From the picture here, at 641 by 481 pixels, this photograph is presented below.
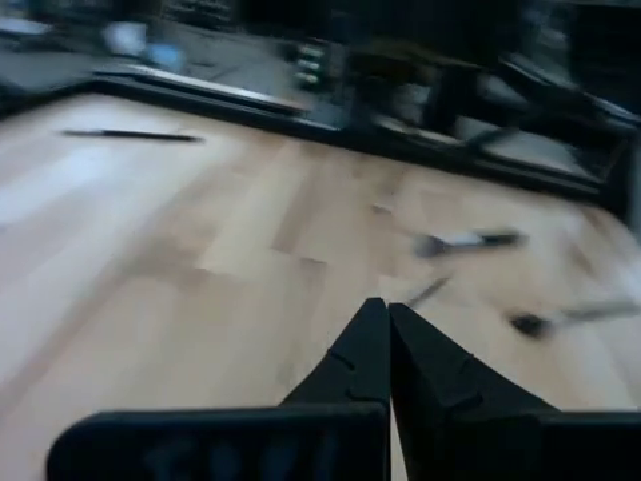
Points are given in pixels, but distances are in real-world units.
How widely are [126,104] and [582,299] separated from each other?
0.577 meters

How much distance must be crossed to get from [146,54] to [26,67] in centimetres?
100.4

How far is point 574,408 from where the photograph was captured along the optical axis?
255 millimetres

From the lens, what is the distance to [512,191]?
0.560 m

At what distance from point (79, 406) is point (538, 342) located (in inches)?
11.35

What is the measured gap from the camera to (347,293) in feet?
1.044

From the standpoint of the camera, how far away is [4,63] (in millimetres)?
3148

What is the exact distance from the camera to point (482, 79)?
84.9 centimetres

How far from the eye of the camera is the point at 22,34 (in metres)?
3.518

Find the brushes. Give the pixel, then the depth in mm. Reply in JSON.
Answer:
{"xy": [468, 241], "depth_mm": 411}

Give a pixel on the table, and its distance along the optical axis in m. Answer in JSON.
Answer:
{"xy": [122, 294], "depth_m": 0.280}

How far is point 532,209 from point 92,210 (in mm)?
475

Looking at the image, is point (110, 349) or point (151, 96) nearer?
point (110, 349)

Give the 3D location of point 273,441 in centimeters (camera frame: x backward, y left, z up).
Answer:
(-3.6, 0.4, -1.7)

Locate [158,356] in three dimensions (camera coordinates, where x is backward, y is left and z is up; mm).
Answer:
(-243, 89, -63)

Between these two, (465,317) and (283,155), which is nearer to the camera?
(465,317)

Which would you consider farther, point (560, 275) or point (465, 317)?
point (560, 275)

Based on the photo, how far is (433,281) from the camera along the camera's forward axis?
350 millimetres

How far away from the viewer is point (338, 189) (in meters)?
0.472
